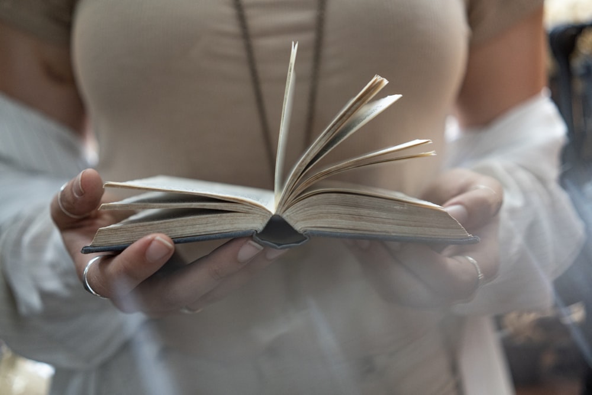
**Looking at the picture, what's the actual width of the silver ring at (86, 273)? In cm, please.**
2.1

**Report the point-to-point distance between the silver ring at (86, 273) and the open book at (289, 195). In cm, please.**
12.9

